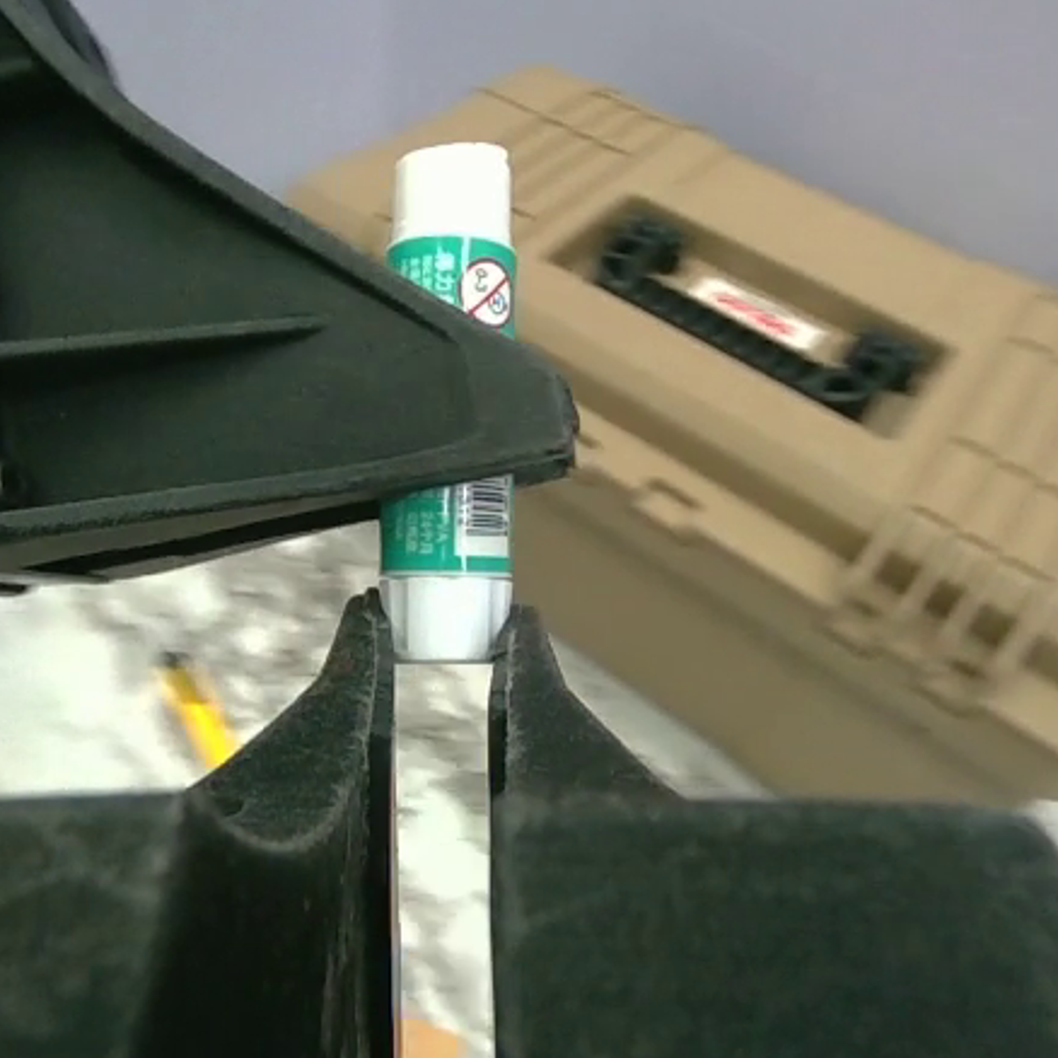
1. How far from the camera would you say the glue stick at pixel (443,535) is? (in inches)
5.3 inches
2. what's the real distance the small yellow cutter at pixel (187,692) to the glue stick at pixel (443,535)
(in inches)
16.3 inches
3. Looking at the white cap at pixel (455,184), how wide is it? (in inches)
0.7 inches
